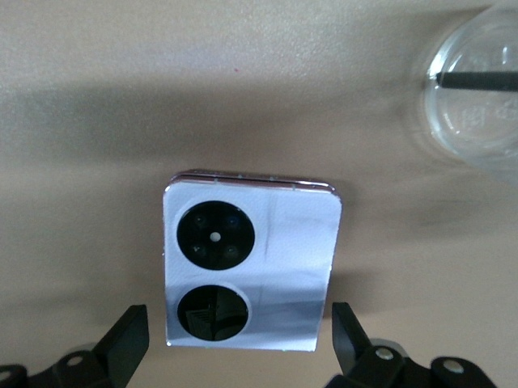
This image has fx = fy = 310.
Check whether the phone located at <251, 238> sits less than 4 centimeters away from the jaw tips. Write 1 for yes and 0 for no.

0

